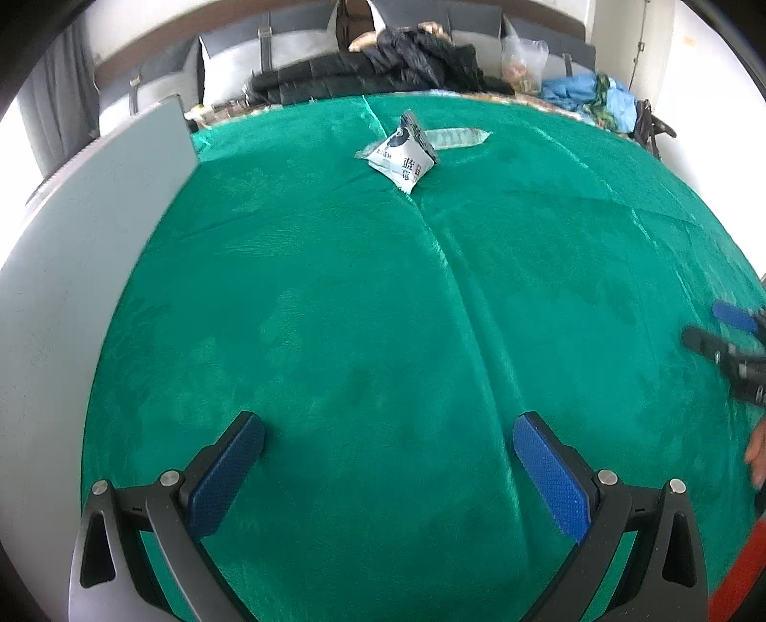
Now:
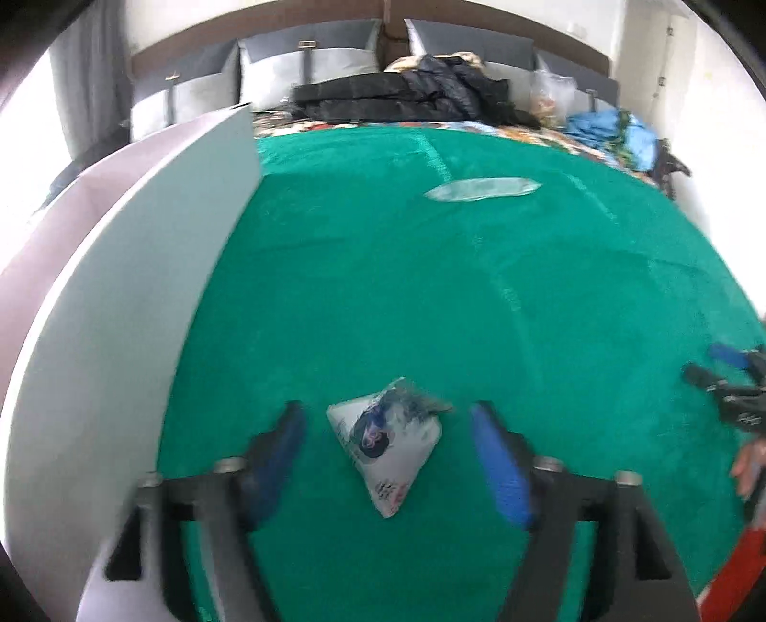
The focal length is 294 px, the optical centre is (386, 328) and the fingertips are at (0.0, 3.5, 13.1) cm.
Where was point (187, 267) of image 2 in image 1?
[107, 269]
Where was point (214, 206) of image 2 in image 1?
[135, 203]
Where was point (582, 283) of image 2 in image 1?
[547, 234]
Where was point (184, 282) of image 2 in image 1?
[102, 284]
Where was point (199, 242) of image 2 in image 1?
[119, 242]
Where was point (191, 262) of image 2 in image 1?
[111, 263]
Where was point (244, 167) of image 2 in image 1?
[174, 158]
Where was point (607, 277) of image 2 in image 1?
[581, 227]
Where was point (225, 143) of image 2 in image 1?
[151, 138]
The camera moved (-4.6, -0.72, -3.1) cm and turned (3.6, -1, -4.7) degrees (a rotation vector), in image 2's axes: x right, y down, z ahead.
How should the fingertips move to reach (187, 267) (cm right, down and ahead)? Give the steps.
In image 1: (107, 269)
Lens distortion: too large to triangulate
Depth by eye ≈ 16.2 cm
Right of the camera ≈ -13.4 cm
Down from the camera ≈ -4.1 cm
Offset = (right, down, depth) - fingertips = (-13.4, -4.1, 16.2) - (0.0, 3.5, 13.1) = (-13.4, -7.6, 3.1) cm
Between the fingers? no
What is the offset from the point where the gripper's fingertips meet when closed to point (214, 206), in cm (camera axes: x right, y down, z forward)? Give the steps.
In image 1: (135, 203)
Lens distortion: too large to triangulate
Depth by eye ≈ 19.0 cm
Right of the camera ≈ -13.7 cm
Down from the camera ≈ -9.7 cm
Offset = (right, down, depth) - fingertips = (-13.7, -9.7, 19.0) - (0.0, 3.5, 13.1) = (-13.7, -13.2, 5.9) cm
Between the fingers? no
